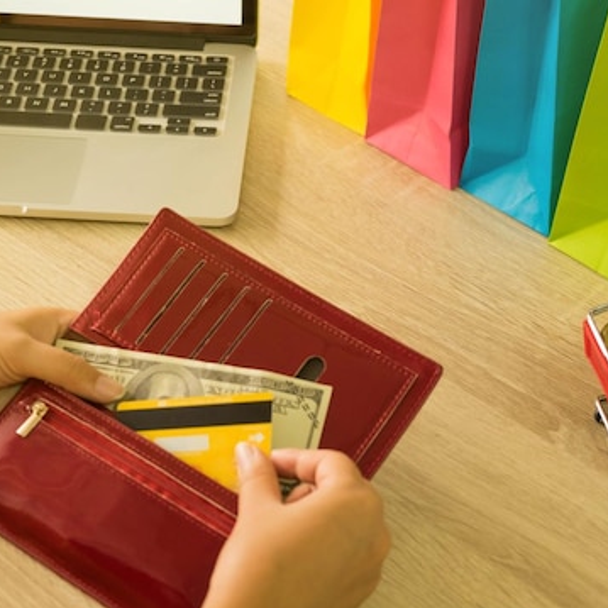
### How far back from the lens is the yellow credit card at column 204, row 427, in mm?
841 mm

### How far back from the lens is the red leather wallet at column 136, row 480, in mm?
829 mm

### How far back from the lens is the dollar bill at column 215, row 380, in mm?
855 mm

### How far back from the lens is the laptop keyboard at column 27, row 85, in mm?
1055 mm

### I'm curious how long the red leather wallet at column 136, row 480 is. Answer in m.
0.202 m

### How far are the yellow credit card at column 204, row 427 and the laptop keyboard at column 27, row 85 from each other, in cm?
32.3 cm

